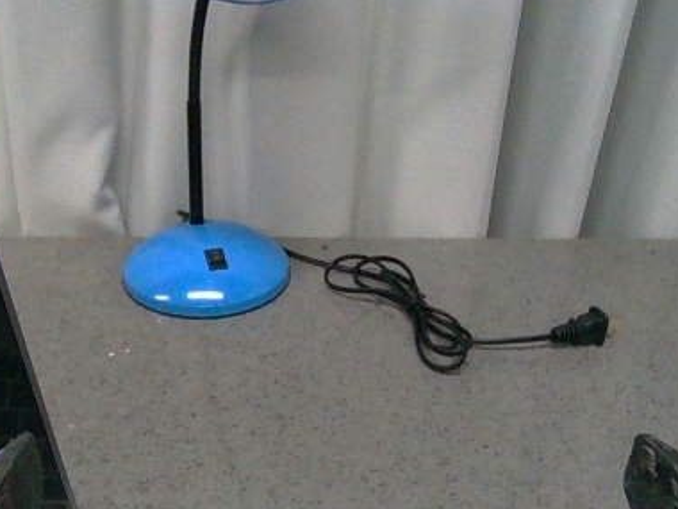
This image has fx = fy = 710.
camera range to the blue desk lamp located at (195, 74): 54.7cm
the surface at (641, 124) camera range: 68.0cm
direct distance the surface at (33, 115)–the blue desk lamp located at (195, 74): 14.6cm
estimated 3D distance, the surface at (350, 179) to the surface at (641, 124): 26.8cm
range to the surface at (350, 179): 65.5cm
